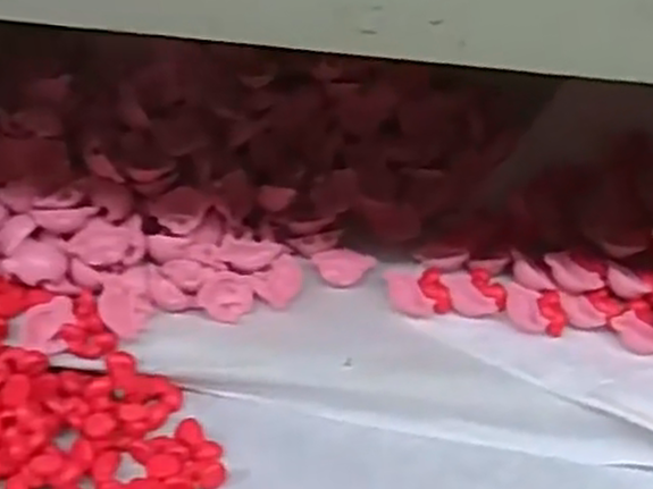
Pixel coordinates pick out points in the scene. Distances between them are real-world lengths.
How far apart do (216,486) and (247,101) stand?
0.866ft

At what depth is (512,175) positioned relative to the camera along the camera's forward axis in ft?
1.95

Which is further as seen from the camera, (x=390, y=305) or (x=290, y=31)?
(x=390, y=305)

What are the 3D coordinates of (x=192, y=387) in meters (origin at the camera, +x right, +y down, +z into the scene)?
(-0.077, 0.084, 0.504)

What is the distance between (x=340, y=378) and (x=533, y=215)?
0.18m

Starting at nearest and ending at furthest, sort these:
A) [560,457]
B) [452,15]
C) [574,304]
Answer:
1. [452,15]
2. [560,457]
3. [574,304]

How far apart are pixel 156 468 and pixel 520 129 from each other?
1.180 feet

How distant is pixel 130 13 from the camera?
1.130 feet

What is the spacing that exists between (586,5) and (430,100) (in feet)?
1.07

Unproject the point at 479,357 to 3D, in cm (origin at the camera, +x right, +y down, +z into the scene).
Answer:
(9.0, 6.7, 48.4)

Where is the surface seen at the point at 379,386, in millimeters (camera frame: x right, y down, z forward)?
(31, 81, 482)

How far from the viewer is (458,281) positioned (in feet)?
1.70

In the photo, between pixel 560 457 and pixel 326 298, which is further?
pixel 326 298

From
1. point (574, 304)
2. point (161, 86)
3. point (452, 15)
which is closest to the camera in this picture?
point (452, 15)

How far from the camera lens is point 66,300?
512mm

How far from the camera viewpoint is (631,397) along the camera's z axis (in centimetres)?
45.8

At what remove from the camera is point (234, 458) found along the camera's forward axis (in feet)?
1.55

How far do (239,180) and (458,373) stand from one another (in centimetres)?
19.2

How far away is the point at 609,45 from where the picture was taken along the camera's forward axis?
0.992 feet

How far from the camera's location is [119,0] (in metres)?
0.34

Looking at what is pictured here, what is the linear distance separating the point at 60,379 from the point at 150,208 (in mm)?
117

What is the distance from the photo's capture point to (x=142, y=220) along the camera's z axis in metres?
0.53

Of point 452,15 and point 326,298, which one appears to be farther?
point 326,298
